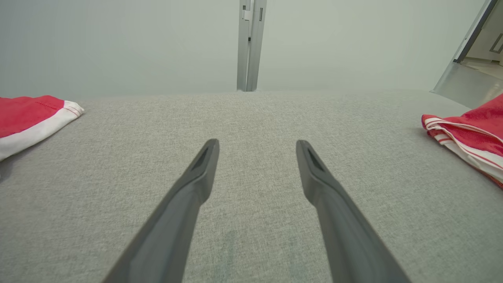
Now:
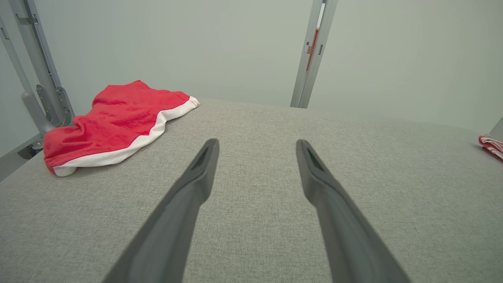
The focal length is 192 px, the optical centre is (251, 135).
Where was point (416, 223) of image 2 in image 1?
[419, 260]
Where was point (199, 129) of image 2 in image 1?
[70, 159]
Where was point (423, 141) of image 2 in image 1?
[391, 115]
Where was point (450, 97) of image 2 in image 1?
[398, 57]
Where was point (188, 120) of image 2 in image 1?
[56, 145]
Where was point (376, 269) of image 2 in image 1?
on the gripper
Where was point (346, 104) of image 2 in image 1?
[297, 77]
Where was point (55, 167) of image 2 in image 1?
out of view
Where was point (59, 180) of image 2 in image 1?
out of view
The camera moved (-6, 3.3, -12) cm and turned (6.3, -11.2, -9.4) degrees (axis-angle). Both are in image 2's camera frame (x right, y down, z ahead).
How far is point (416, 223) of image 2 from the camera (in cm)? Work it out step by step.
Match in image 1: (419, 260)
Lens distortion: too large to triangulate
Depth ≈ 22.7 cm
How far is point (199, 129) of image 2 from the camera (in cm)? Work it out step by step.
Match in image 1: (70, 159)
Lens distortion: too large to triangulate
Depth ≈ 34.7 cm
